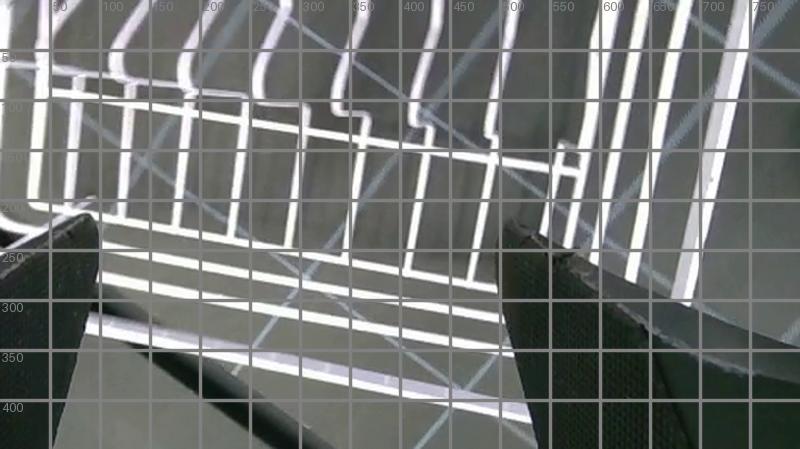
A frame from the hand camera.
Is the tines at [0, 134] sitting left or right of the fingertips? Left
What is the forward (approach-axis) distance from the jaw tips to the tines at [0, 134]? 16.4 cm
